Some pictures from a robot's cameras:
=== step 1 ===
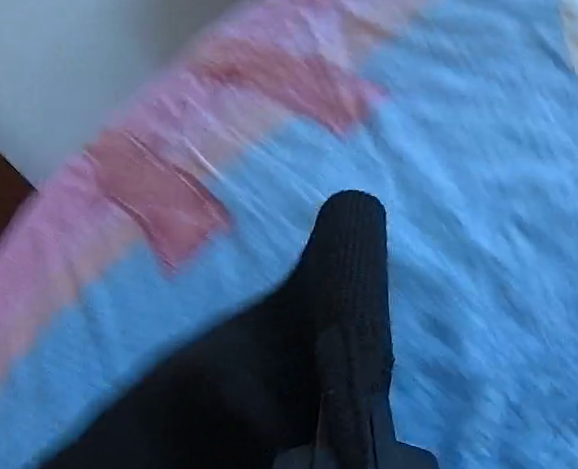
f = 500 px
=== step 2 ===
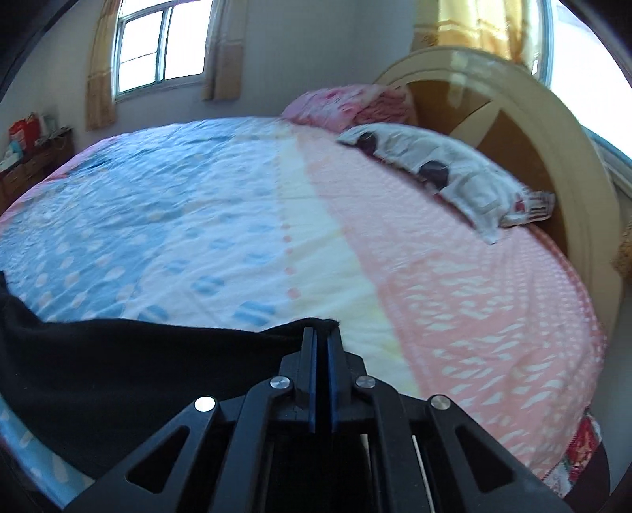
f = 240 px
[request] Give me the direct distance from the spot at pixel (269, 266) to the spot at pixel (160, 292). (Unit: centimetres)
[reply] 11.2 cm
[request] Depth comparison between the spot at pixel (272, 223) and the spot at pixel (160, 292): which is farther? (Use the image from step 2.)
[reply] The spot at pixel (272, 223)
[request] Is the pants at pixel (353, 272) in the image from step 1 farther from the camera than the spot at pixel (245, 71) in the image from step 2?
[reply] No
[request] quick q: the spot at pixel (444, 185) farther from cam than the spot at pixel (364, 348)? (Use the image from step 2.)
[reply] Yes
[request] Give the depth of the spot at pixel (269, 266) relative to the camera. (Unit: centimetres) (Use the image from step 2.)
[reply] 23.8 cm
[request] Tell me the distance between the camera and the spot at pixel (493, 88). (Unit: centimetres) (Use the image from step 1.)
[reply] 22.7 cm
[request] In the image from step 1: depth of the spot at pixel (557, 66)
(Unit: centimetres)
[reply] 21.5 cm
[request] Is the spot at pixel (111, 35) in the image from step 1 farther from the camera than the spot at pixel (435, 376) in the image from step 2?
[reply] Yes
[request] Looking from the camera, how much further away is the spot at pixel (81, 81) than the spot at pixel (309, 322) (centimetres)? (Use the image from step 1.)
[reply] 154.7 cm
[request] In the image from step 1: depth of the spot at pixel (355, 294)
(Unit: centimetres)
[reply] 14.9 cm
